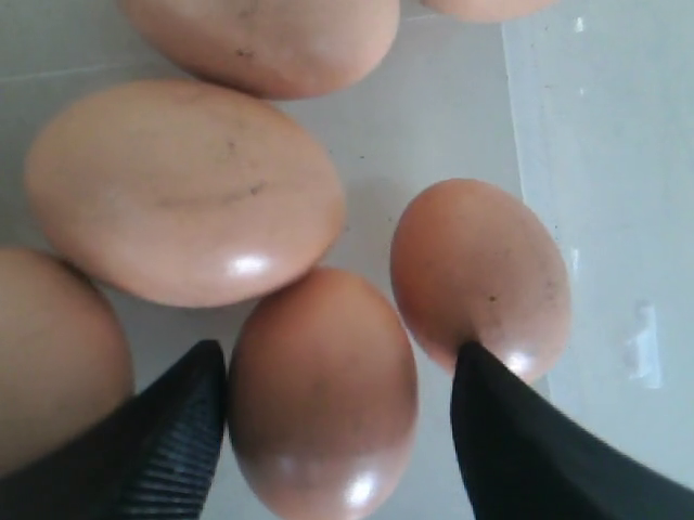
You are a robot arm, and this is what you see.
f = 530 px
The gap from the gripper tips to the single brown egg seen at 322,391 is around 1.6 centimeters.
